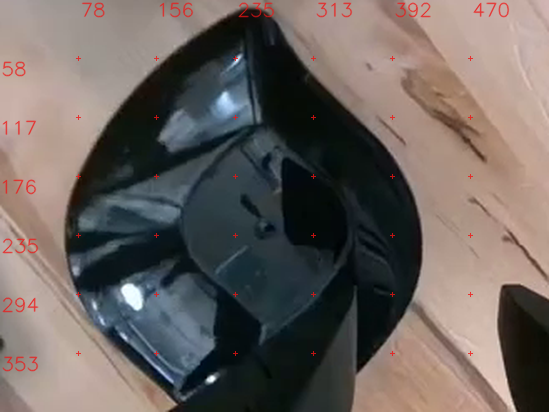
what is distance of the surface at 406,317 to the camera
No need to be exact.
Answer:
150 millimeters
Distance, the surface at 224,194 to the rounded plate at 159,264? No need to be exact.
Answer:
26 millimeters
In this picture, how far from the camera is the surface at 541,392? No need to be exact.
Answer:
77 millimeters
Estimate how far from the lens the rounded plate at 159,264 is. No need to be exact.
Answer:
144 millimeters
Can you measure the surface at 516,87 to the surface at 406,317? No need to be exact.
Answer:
70 millimeters
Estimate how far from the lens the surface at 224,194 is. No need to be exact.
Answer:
136 millimeters
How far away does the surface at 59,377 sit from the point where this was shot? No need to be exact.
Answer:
192 millimeters
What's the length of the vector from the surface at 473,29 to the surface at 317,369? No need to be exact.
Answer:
98 millimeters
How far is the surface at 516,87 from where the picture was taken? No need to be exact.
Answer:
127 millimeters
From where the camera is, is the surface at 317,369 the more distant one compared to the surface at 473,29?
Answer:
No
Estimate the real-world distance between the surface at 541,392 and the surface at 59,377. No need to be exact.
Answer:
161 millimeters
